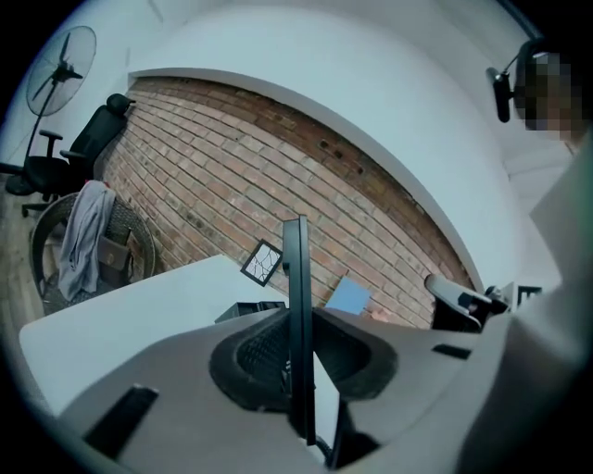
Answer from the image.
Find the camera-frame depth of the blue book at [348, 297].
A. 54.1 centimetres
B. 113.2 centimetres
A.
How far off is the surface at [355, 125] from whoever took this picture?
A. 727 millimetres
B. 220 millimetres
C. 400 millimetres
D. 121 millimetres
C.
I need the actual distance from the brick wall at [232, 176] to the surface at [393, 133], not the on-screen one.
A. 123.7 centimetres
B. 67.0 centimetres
B.
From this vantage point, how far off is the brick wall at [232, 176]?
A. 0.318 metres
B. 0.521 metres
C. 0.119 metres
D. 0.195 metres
B.
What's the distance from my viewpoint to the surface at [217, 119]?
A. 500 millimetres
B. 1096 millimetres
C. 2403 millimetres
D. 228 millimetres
A.
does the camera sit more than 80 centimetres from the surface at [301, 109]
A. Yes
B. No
B.
